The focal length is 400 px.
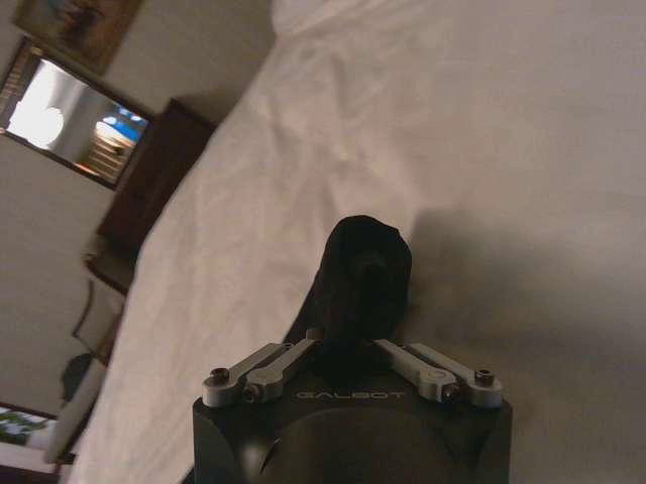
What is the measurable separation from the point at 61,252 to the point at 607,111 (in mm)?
3872

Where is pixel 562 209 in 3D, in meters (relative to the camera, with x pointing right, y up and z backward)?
(0.112, 0.017, -0.181)

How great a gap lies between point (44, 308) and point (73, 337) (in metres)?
0.360

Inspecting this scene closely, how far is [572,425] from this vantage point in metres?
0.142

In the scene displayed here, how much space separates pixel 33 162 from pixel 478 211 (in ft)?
12.030

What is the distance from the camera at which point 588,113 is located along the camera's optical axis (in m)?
0.190

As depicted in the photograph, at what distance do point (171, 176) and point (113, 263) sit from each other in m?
0.789

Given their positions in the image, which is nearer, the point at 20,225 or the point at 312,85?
the point at 312,85

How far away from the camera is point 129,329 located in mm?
962

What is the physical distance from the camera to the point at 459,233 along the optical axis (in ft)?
0.741

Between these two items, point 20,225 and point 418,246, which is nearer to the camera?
point 418,246

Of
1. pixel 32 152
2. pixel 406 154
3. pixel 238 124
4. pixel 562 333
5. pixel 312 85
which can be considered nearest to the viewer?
pixel 562 333

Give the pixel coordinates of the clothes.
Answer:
(363, 273)

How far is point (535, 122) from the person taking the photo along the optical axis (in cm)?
21.4

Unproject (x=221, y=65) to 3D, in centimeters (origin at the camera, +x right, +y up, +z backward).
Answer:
(-78.1, 145.3, -316.7)

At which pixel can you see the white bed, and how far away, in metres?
[485, 132], 0.243 metres

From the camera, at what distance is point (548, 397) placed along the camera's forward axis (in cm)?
15.2

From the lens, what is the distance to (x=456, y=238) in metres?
0.227

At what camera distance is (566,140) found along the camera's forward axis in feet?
0.635
